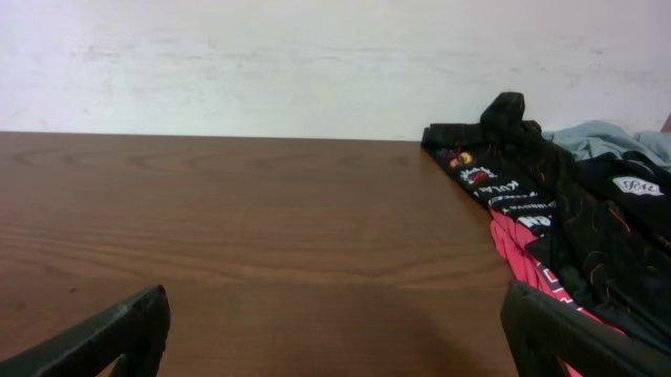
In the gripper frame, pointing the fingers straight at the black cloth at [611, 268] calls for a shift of 0.23 m right and 0.11 m down.
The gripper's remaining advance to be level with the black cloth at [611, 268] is 0.16 m.
